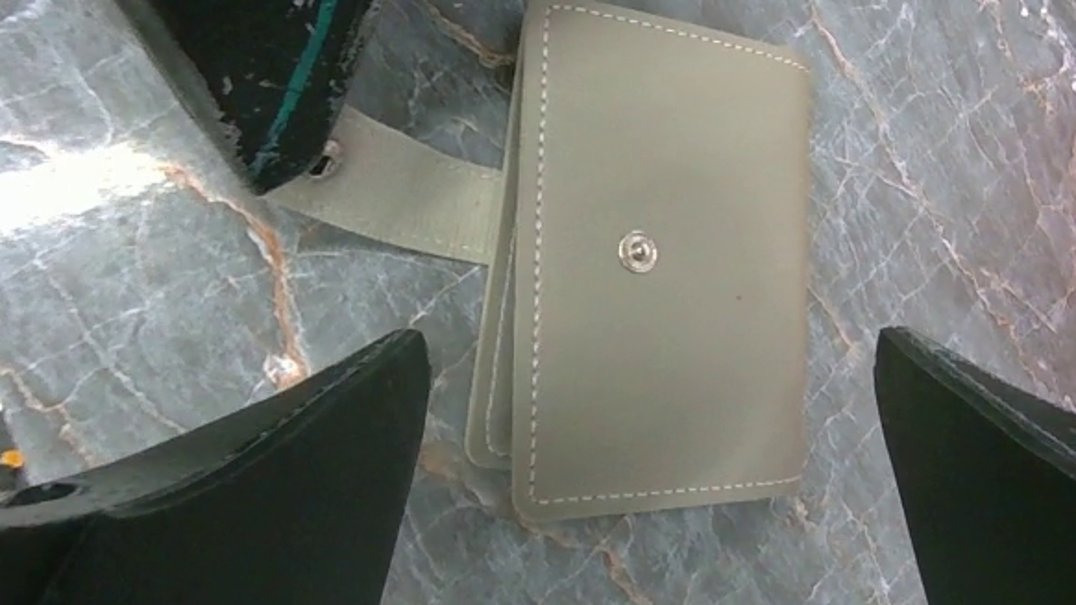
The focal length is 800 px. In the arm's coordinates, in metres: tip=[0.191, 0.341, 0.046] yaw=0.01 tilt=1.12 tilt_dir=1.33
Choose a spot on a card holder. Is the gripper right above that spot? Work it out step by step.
Card holder: pixel (636, 222)
Where the gripper would land: (617, 348)
Error right in the picture ≈ 0.004 m
Error up in the picture ≈ 0.027 m
Picture right, in the arm's axes = (cos(yaw), sin(yaw)) = (cos(0.01), sin(0.01)) = (1.000, 0.010)
Picture up, in the arm's axes = (-sin(yaw), cos(yaw)) = (-0.010, 1.000)
Move = error right · picture right + error up · picture up = 0.004 · (1.000, 0.010) + 0.027 · (-0.010, 1.000) = (0.004, 0.027) m
Goal = tip + move = (0.191, 0.341) + (0.004, 0.027) = (0.195, 0.368) m
Distance to move = √(0.004² + 0.027²) = 0.027 m
Lined up (within 0.02 m)? 0.027 ≥ 0.02, so no
